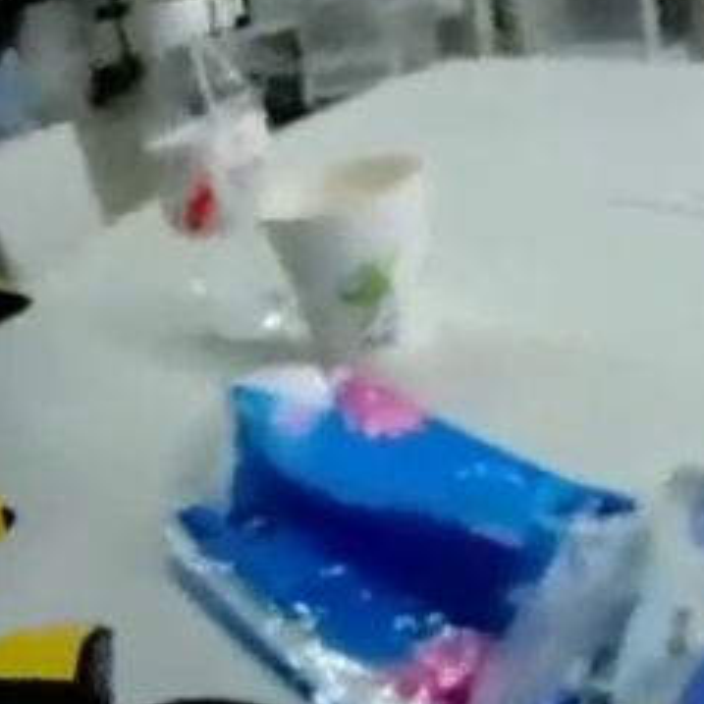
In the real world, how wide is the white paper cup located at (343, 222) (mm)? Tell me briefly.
The breadth of the white paper cup located at (343, 222) is about 59 millimeters.
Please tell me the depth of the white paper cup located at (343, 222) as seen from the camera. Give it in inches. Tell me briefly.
Along the camera's viewing axis, the white paper cup located at (343, 222) is 9.1 inches out.
